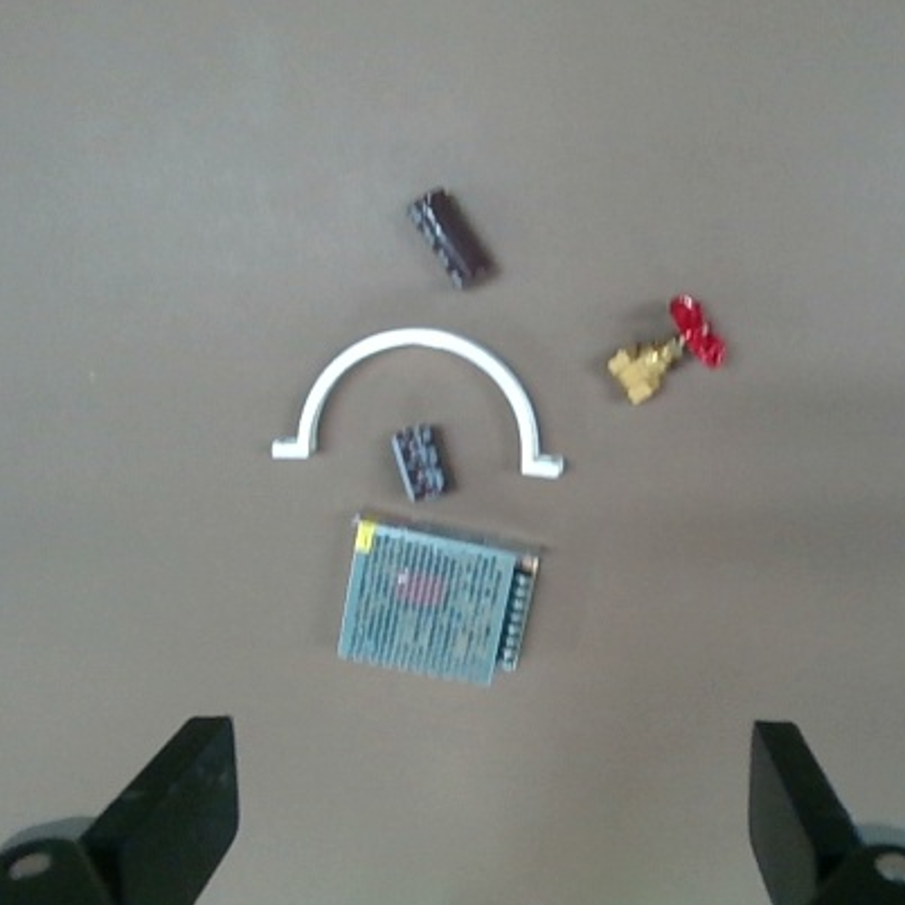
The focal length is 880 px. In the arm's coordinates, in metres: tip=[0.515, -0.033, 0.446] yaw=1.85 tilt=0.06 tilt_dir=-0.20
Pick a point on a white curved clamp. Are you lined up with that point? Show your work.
White curved clamp: pixel (536, 464)
Spot straight below the gripper: (552, 434)
Offset right in the image ≈ -0.010 m
Offset up in the image ≈ -0.017 m
Image right, in the arm's axes = (cos(yaw), sin(yaw)) = (cos(1.85), sin(1.85)) = (-0.276, 0.961)
Image up, in the arm's axes = (-sin(yaw), cos(yaw)) = (-0.961, -0.276)
Move = offset right × image right + offset up × image up = -0.010 × (-0.276, 0.961) + (-0.017) × (-0.961, -0.276) = (0.019, -0.005) m
Goal = tip + move = (0.515, -0.033) + (0.019, -0.005) = (0.534, -0.038) m
Distance to move = √(0.019² + (-0.005)²) = 0.01965 m
Lined up (within 0.02 m)? 0.01965 < 0.02, so yes
